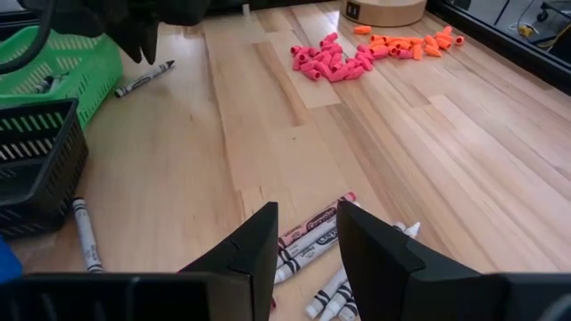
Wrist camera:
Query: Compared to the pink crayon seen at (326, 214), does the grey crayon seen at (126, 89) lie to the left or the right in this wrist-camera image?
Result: left
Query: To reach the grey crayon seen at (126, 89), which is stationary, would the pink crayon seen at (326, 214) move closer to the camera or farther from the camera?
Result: farther
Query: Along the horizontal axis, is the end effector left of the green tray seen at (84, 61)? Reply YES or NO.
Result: NO
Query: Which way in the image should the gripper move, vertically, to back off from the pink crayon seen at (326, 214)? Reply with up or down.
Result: up
